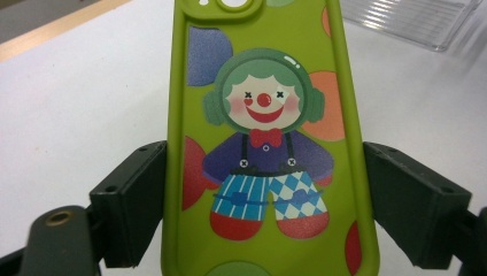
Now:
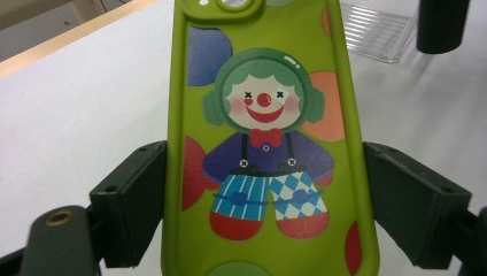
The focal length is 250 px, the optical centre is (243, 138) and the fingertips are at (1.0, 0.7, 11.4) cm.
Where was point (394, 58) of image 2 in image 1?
[441, 46]
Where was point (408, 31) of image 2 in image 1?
[461, 18]
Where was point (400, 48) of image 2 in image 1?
[449, 36]
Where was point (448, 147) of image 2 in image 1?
out of view
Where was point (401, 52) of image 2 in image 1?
[450, 40]
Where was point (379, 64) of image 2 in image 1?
[425, 52]
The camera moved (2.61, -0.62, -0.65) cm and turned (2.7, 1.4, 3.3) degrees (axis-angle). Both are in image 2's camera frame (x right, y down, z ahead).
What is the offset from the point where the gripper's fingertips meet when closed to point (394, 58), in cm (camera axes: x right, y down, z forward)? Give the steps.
Match in image 1: (441, 46)
Lens distortion: small
Corrected for the turn = (441, 46) rotated by (-2.7, -1.4, -3.3) degrees = (423, 50)
Parallax in x = 423 - 394 = 29 px
Pixels from centre = 423 - 243 = 180 px
Depth = (focal length * move right - pixels from centre * move ahead) / parallax = (250 * 2.61 - 180 * (-0.65)) / 29 = (652.5 - (-117)) / 29 = 769.5 / 29 = 26.5 cm
Right of the camera ≈ 16.1 cm
Down from the camera ≈ -8.6 cm
From the fingertips = (right, down, depth) - fingertips = (16.1, -8.6, 26.5) - (1.0, 0.7, 11.4) = (15.1, -9.3, 15.1) cm
Would the fingertips close on that exact spot? no
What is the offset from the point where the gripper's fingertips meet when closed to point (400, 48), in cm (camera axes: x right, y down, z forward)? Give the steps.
Match in image 1: (449, 36)
Lens distortion: small
Corrected for the turn = (449, 36) rotated by (-2.7, -1.4, -3.3) degrees = (430, 40)
Parallax in x = 430 - 400 = 30 px
Pixels from centre = 430 - 243 = 187 px
Depth = (focal length * move right - pixels from centre * move ahead) / parallax = (250 * 2.61 - 187 * (-0.65)) / 30 = (652.5 - (-121.55)) / 30 = 774.05 / 30 = 25.8 cm
Right of the camera = (x - centre x) * depth / focal length = (400 - 243) * 25.8 / 250 = 16.2 cm
Down from the camera = (y - centre y) * depth / focal length = (48 - 138) * 25.8 / 250 = -9.3 cm
From the fingertips = (right, down, depth) - fingertips = (16.2, -9.3, 25.8) - (1.0, 0.7, 11.4) = (15.2, -10.0, 14.4) cm
Would the fingertips close on that exact spot? no
